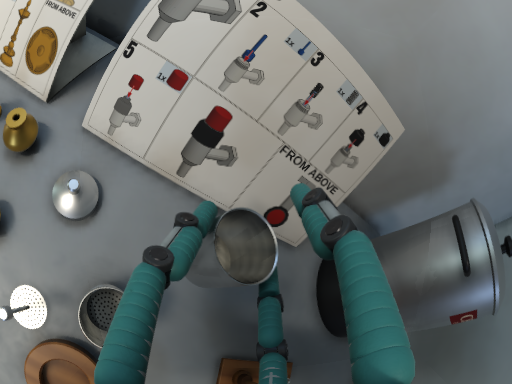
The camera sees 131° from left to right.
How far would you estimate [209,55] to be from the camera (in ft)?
0.76

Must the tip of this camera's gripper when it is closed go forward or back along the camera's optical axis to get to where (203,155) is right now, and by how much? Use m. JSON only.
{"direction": "forward", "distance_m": 0.134}

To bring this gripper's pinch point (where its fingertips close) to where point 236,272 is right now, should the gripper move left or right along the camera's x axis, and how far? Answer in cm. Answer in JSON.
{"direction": "left", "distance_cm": 2.0}

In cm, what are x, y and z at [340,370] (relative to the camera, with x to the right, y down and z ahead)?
(19.1, 40.4, 36.9)

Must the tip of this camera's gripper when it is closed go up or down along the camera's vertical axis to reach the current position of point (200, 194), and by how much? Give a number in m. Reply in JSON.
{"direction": "up", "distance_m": 0.027}

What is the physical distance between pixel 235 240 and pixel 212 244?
0.07 metres

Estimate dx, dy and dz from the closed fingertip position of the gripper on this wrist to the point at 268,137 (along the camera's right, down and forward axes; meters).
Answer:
(0.015, -0.105, 0.136)

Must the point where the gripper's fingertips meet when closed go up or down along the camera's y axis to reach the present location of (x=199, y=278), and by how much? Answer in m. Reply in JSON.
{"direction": "down", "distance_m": 0.039}

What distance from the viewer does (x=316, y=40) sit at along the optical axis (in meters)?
0.24

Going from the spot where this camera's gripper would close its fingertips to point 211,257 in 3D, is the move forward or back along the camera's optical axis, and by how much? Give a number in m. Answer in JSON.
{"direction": "back", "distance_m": 0.022}

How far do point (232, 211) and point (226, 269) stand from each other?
8.2 cm

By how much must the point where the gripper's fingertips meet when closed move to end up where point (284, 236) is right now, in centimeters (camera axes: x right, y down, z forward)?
(5.0, 5.0, 23.5)

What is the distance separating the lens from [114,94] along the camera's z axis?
23.2 centimetres

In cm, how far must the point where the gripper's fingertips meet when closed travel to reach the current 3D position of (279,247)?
24.9

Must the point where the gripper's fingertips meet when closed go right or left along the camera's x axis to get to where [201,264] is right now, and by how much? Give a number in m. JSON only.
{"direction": "left", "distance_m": 0.042}

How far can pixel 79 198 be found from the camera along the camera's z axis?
20.2 centimetres

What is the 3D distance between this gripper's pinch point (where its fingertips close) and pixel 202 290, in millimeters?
172

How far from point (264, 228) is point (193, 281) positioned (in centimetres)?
7.8

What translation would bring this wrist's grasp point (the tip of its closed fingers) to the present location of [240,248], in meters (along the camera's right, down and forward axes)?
(-0.017, 0.024, 0.046)

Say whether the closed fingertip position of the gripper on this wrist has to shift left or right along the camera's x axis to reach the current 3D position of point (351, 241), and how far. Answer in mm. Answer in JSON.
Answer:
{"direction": "right", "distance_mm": 32}
